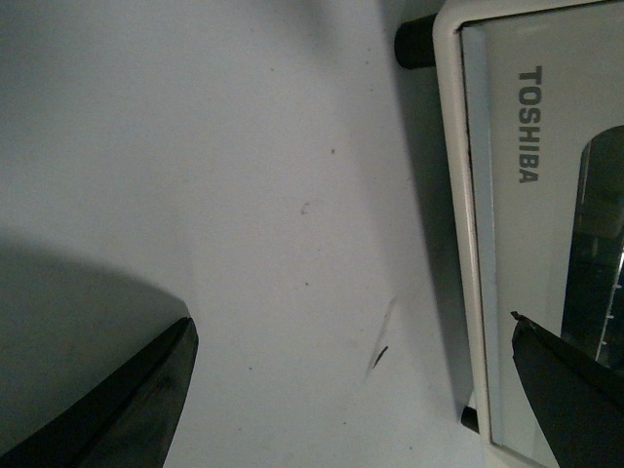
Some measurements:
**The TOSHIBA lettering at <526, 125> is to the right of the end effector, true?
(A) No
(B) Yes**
B

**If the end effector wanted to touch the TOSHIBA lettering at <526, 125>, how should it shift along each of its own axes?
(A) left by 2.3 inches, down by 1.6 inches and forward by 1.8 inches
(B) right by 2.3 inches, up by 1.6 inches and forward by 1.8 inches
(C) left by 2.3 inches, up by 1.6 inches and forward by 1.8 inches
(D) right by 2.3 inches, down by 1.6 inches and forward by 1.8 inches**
B

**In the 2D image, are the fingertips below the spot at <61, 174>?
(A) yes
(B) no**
A

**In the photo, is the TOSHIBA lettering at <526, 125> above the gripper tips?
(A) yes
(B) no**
A

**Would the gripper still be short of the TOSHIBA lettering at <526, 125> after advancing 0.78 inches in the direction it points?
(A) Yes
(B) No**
A

